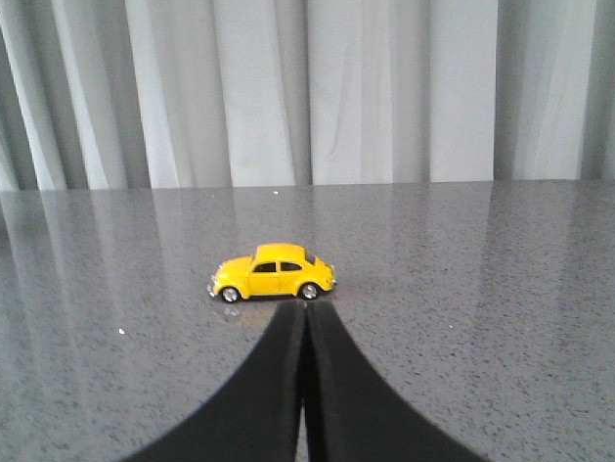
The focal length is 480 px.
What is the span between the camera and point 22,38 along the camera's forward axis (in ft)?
2.286

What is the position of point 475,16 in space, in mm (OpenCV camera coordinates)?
(225, -287, 644)

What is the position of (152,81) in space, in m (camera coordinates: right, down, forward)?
(-0.226, -0.217, 0.698)

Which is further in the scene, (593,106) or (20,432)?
(593,106)

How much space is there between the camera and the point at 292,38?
681 mm

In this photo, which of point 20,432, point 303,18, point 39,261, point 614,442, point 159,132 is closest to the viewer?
point 614,442

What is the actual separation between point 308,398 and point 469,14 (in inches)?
26.35

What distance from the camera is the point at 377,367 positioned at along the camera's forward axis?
12.88 inches

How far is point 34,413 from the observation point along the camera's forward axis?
0.981 feet

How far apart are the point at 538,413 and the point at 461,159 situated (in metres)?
0.499

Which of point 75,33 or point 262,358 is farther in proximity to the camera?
point 75,33

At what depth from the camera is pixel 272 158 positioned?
73.6 centimetres

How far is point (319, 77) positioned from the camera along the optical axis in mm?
684

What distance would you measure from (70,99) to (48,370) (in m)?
0.538

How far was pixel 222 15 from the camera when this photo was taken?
0.655m

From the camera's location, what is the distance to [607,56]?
2.209 ft

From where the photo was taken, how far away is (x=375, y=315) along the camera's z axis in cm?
38.9

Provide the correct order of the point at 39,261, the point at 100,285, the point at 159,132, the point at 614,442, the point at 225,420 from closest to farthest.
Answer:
the point at 225,420
the point at 614,442
the point at 100,285
the point at 39,261
the point at 159,132

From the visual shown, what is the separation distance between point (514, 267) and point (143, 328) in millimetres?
338

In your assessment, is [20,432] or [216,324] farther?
[216,324]

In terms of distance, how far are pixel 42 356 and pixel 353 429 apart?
35.6cm

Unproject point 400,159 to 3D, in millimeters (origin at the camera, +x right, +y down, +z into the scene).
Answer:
(142, -110, 737)

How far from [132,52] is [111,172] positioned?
191 mm
